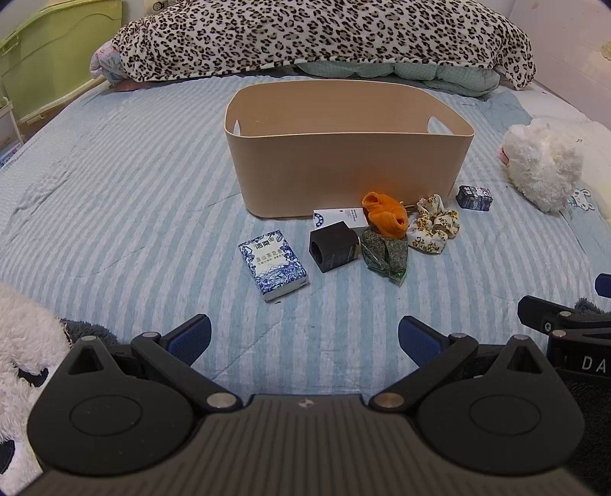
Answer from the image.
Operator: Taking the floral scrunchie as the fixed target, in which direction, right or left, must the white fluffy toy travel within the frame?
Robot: left
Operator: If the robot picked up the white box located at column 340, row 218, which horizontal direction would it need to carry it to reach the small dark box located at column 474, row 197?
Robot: right
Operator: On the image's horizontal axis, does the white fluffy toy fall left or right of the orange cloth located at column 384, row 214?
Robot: right
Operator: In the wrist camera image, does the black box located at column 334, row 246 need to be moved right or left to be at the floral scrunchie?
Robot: right
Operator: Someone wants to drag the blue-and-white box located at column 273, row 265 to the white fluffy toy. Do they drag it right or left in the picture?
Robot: right
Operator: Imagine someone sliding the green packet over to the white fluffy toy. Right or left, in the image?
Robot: right
